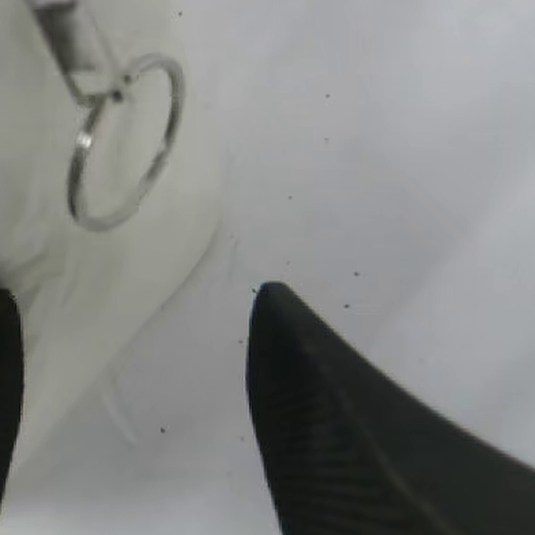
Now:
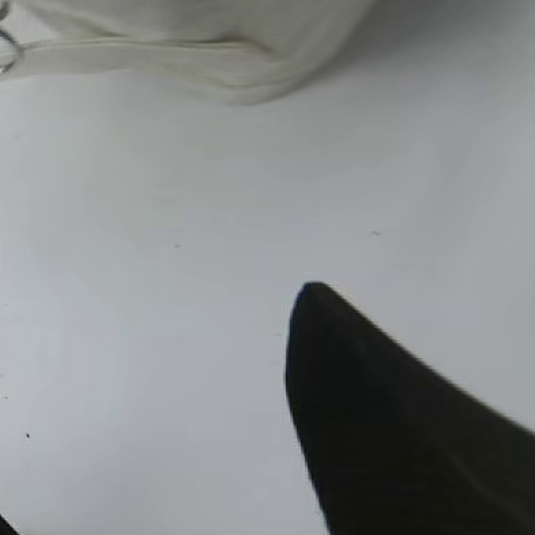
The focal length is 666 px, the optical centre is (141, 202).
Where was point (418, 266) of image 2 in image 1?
out of view
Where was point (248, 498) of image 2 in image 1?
out of view
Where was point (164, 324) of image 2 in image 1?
out of view
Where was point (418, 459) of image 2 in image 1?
on the gripper
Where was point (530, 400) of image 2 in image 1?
out of view
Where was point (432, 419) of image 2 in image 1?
on the gripper
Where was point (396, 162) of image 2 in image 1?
out of view
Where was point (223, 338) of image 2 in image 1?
out of view
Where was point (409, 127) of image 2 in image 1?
out of view
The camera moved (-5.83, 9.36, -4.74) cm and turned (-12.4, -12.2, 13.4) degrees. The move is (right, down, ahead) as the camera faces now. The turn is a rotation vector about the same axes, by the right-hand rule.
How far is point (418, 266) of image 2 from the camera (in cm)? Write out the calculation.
Same point in image 1: out of view, so can't triangulate
Depth ~ 21.4 cm
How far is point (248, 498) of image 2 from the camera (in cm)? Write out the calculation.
Same point in image 1: out of view, so can't triangulate
Depth ~ 24.4 cm
